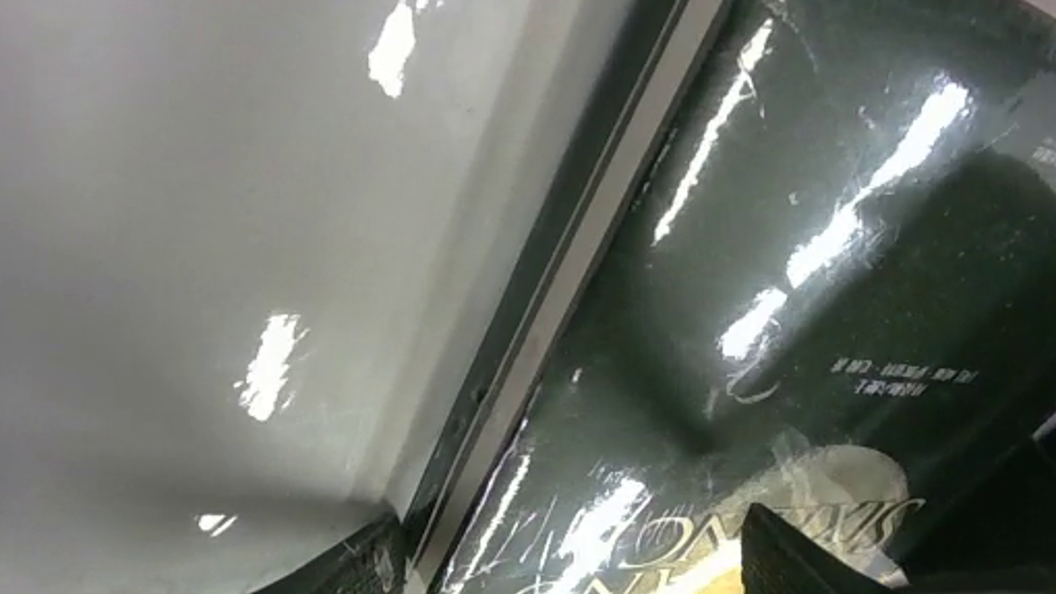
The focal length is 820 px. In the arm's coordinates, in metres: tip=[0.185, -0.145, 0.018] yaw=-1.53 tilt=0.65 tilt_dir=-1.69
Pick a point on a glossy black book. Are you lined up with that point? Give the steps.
Glossy black book: at (810, 307)
Going straight down, the gripper lands at: (563, 514)
Offset right in the image ≈ 0.043 m
Offset up in the image ≈ 0.035 m
Image right, in the arm's axes = (cos(yaw), sin(yaw)) = (cos(-1.53), sin(-1.53)) = (0.041, -0.999)
Image up, in the arm's axes = (-sin(yaw), cos(yaw)) = (0.999, 0.041)
Move = offset right × image right + offset up × image up = 0.043 × (0.041, -0.999) + 0.035 × (0.999, 0.041) = (0.037, -0.042) m
New position = tip + move = (0.185, -0.145) + (0.037, -0.042) = (0.222, -0.187) m
Distance to move = √(0.037² + (-0.042)²) = 0.056 m
Lined up (within 0.02 m)? 0.056 ≥ 0.02, so no
